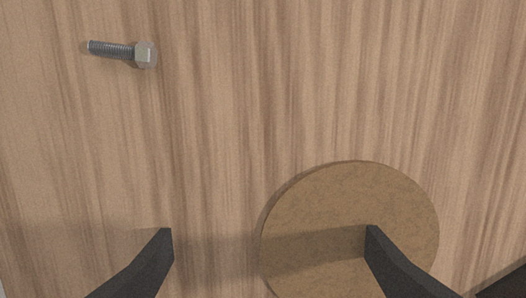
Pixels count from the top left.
Q: How far from the camera would you say the coaster @ (x=334, y=229) is?
A. 60.9 centimeters
B. 28.3 centimeters
C. 130.9 centimeters
D. 13.2 centimeters
A: D
Q: How far should the hand move laterally to line up with the coaster @ (x=334, y=229)?
A. left: 3.3 centimeters
B. right: 3.3 centimeters
A: B
Q: How far must I translate sideways so my jaws align with the bolt @ (x=137, y=53)?
A. left: 5.2 centimeters
B. right: 5.2 centimeters
A: A
Q: In the wrist camera, up or down from the end effector centerline, how far is the bolt @ (x=137, y=53)?
A. down: 9.0 centimeters
B. up: 9.0 centimeters
A: B
